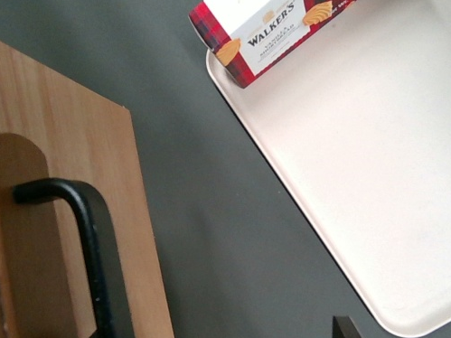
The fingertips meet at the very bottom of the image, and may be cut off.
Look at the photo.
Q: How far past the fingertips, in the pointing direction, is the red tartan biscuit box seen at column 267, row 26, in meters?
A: Estimated 0.179 m.
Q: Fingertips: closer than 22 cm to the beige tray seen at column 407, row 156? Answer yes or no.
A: no
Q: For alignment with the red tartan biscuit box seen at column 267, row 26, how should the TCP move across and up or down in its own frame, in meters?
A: Move the gripper 0.026 m to the right and 0.189 m up.
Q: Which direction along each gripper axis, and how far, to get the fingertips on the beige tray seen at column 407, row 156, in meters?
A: The fingertips will meet the beige tray seen at column 407, row 156 after a gripper-frame move of 0.170 m to the right, 0.074 m up and 0.210 m forward.
